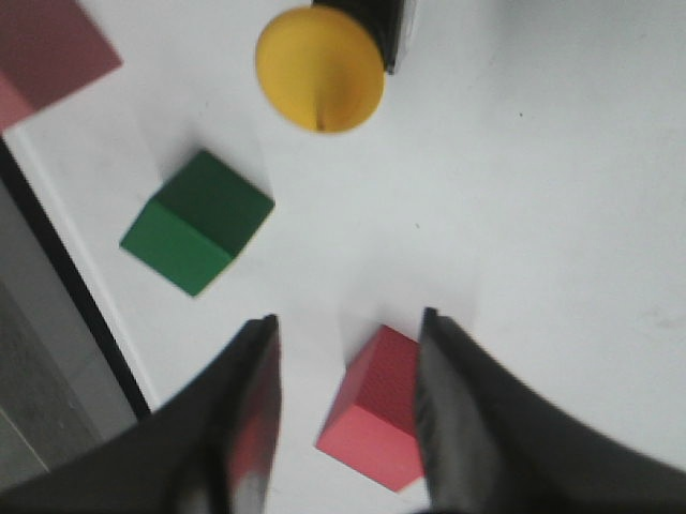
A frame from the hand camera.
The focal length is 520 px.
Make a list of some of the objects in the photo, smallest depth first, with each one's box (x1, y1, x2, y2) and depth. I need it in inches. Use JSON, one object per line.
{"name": "yellow cone", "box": [256, 5, 385, 132], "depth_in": 5.5}
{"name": "red block", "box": [0, 0, 121, 132], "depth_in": 8.6}
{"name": "green block", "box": [120, 151, 274, 296], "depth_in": 9.4}
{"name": "red block", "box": [316, 327, 423, 492], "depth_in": 10.9}

